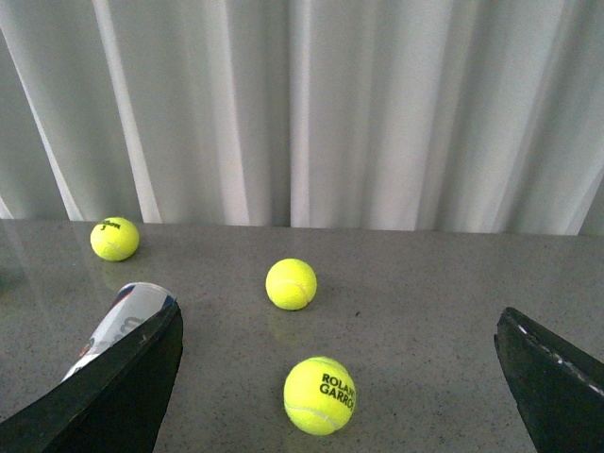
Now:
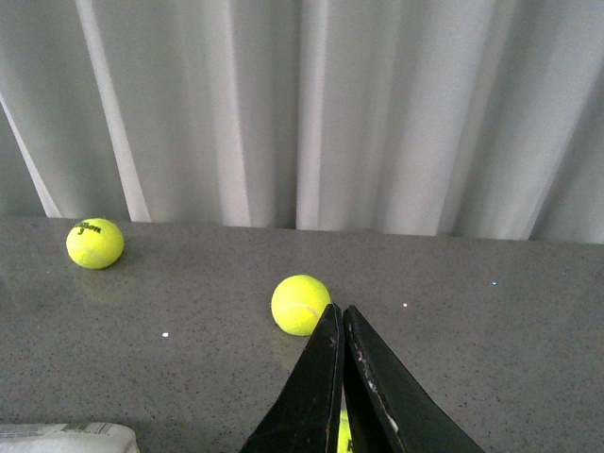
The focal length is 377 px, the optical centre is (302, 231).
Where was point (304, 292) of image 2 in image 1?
[293, 271]
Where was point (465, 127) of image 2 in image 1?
[434, 133]
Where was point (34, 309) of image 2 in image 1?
[64, 293]
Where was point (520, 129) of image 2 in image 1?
[483, 134]
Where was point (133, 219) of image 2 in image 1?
[146, 221]
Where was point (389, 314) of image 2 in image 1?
[369, 294]
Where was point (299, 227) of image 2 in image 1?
[293, 225]
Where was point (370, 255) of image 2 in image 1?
[355, 247]
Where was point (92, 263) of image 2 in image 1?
[112, 255]
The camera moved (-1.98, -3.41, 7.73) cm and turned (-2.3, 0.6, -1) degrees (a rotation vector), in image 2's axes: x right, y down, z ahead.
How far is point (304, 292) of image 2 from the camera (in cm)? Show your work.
Same point in image 1: (293, 271)
Lens distortion: small
Without the rotation = (293, 271) rotated by (2.3, -0.6, 1) degrees = (289, 256)
Parallax in y = 256 - 292 = -36 px
Pixels from centre = 256 - 231 = 25 px
Depth = (focal length * move down - pixels from centre * move ahead) / parallax = (377 * (-3.41) - 25 * 7.73) / (-36) = (-1285.57 - 193.25) / (-36) = -1478.82 / (-36) = 41.1 cm
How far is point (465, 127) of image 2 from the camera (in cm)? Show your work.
Same point in image 1: (434, 133)
Lens distortion: small
Without the rotation = (434, 133) rotated by (2.3, -0.6, 1) degrees = (433, 119)
Parallax in x = 433 - 465 = -32 px
Pixels from centre = 433 - 302 = 131 px
Depth = (focal length * move right - pixels from centre * move ahead) / parallax = (377 * (-1.98) - 131 * 7.73) / (-32) = (-746.46 - 1012.63) / (-32) = -1759.09 / (-32) = 55.0 cm
